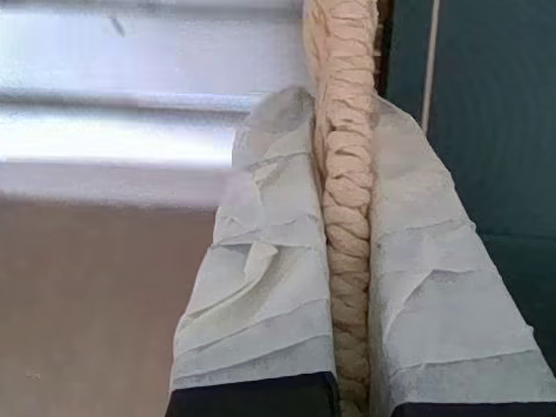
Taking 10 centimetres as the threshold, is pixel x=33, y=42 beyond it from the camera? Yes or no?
yes

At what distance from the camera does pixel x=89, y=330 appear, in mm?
Approximately 364 millimetres.

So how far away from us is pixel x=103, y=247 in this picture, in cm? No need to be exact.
Its depth is about 37 centimetres.

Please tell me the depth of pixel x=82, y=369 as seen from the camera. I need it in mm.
Approximately 363 millimetres.

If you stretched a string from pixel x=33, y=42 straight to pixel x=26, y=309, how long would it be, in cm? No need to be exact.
Looks like 14 centimetres.

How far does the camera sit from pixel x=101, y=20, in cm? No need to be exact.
I'd estimate 29 centimetres.

